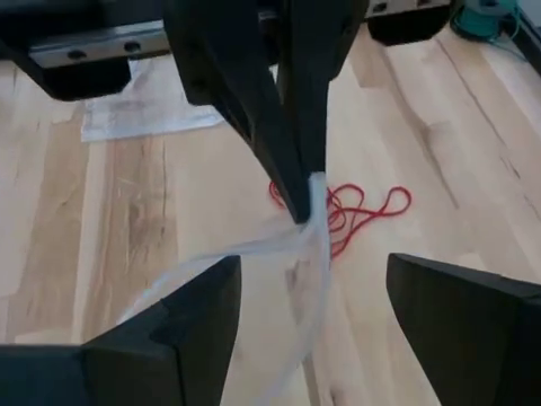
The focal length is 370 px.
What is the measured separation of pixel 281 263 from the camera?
322 mm

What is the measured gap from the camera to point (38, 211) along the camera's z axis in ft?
1.15

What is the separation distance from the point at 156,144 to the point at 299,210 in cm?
30.1

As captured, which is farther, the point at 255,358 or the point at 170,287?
the point at 170,287

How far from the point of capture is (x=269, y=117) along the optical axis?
0.409 feet

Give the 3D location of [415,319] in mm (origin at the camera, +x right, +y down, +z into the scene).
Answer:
(35, 28, 88)

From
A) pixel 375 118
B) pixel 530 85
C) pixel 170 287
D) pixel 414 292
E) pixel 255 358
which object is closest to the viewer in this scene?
pixel 414 292

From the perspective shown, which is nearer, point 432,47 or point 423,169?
point 423,169

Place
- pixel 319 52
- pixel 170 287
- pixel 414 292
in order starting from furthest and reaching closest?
pixel 170 287, pixel 319 52, pixel 414 292

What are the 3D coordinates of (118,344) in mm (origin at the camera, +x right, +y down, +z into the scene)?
(-24, 22, 57)

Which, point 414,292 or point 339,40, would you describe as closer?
point 414,292

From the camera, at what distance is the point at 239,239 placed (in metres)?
0.33

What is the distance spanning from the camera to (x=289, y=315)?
0.981 feet

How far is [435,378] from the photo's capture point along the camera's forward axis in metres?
0.08

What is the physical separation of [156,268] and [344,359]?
174mm

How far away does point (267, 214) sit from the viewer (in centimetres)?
34.6

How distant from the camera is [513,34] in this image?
1.540ft

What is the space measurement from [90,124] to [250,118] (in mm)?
343

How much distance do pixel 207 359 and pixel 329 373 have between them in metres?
0.23

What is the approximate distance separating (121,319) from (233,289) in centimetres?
24.8

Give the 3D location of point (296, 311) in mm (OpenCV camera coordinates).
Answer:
(22, 90, 300)

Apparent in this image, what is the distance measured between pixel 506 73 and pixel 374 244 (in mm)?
302

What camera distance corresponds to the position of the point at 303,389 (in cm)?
27.1
